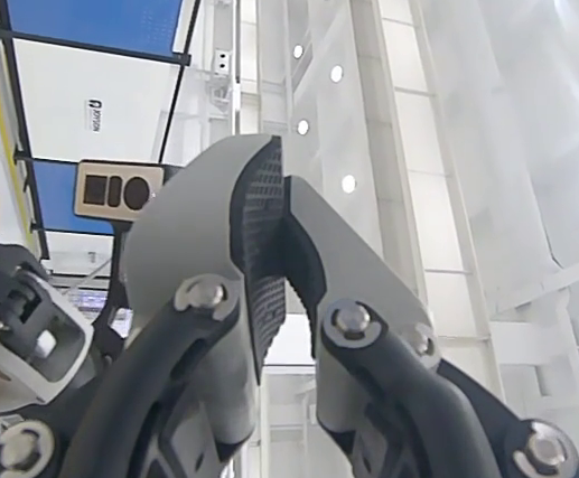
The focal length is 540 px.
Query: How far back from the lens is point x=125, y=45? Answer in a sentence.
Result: Point x=125, y=45 sits about 3.11 meters away.
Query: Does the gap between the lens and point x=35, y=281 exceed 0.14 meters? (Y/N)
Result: Y.
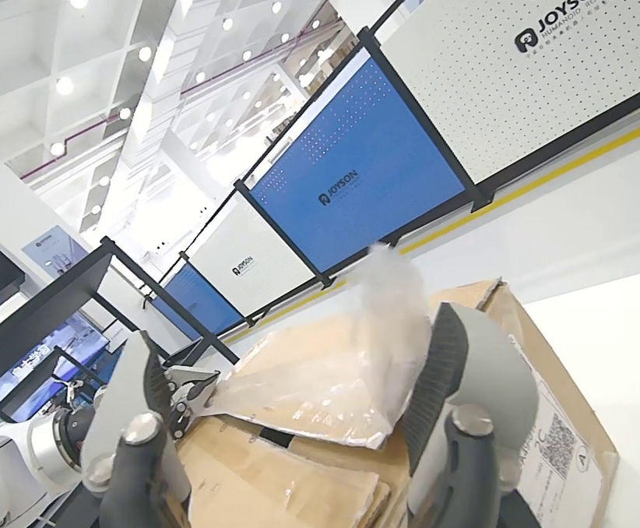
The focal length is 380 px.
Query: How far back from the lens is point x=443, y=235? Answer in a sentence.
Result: Point x=443, y=235 sits about 2.42 meters away.
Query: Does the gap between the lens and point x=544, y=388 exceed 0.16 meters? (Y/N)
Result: Y.
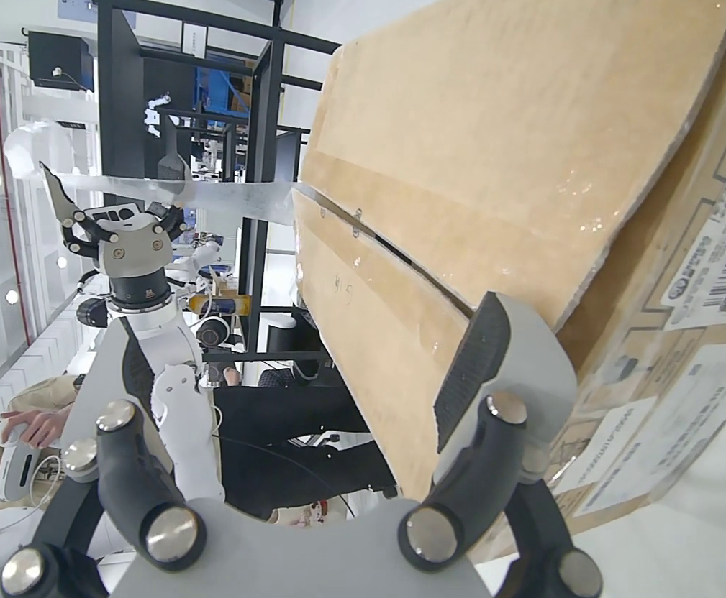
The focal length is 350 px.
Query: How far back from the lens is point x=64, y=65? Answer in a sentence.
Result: Point x=64, y=65 sits about 2.88 meters away.
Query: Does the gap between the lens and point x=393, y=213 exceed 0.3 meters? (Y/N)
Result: N.
